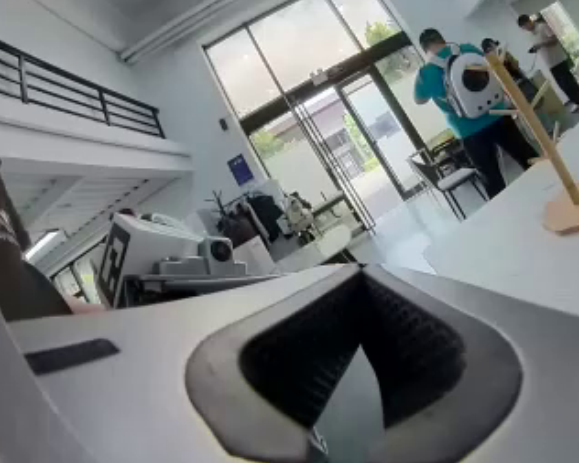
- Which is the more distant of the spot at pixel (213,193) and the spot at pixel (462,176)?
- The spot at pixel (213,193)
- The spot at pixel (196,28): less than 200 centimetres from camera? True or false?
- False
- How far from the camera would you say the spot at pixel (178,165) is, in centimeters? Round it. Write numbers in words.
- Four hundred thirty-four centimetres
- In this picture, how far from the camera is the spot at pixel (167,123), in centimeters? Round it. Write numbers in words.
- Four hundred fifty-four centimetres
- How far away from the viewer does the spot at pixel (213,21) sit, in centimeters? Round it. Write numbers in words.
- Four hundred eight centimetres
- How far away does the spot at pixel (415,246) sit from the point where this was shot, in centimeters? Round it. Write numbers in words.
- Two hundred seventy-six centimetres
